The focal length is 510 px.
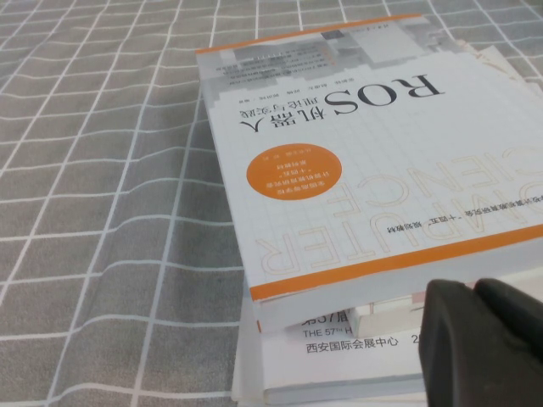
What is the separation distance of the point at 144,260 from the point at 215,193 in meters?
0.07

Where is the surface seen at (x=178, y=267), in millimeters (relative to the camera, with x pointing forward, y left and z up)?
(301, 51, -33)

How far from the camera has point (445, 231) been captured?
0.774 feet

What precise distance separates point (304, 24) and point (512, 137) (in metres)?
0.34

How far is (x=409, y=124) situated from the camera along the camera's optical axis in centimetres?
30.1

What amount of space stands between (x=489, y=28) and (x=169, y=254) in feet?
1.34

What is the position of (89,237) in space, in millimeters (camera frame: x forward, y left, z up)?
(337, 115, -18)

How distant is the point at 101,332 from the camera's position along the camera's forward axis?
0.27m

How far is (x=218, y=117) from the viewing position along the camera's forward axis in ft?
1.09

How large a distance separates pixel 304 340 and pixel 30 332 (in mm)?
152

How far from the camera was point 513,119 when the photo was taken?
0.970 feet

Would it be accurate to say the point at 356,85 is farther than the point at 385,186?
Yes

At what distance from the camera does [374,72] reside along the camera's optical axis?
35.2cm

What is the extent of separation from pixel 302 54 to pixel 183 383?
25.3cm

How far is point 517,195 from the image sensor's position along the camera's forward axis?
0.819 ft

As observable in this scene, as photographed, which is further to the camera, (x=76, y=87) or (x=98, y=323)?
(x=76, y=87)

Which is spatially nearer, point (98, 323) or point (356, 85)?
point (98, 323)

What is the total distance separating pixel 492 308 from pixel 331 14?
0.55 metres

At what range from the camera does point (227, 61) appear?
0.39m

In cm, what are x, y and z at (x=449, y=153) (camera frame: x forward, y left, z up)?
(27.7, -9.8, 3.1)

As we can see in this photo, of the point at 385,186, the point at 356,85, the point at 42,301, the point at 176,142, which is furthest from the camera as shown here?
the point at 176,142

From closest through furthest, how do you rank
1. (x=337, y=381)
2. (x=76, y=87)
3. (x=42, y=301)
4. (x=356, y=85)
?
1. (x=337, y=381)
2. (x=42, y=301)
3. (x=356, y=85)
4. (x=76, y=87)

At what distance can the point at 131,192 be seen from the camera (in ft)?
1.19
